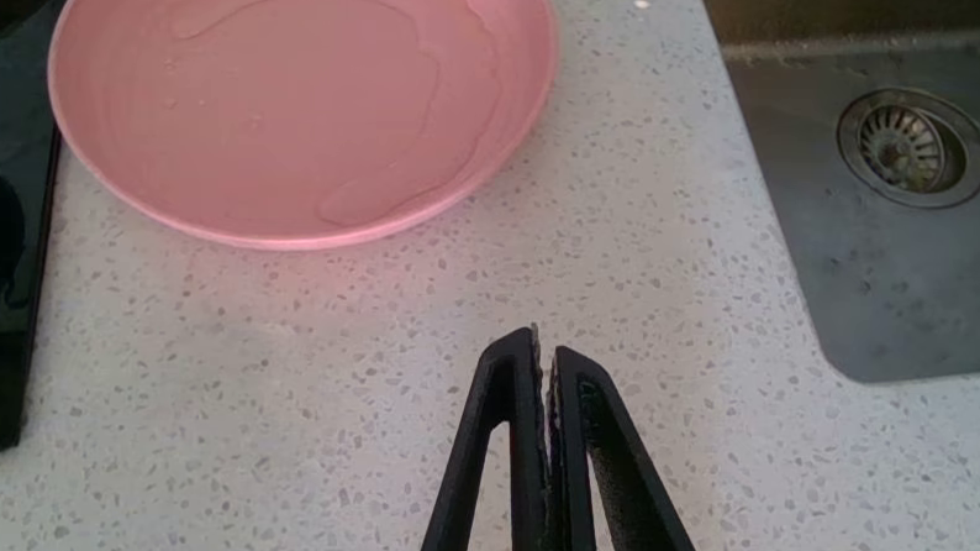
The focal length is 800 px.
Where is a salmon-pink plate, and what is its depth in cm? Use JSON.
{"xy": [299, 80], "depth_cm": 35.3}
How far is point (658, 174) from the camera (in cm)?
34.0
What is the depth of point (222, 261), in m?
0.316
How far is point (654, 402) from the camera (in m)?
0.294
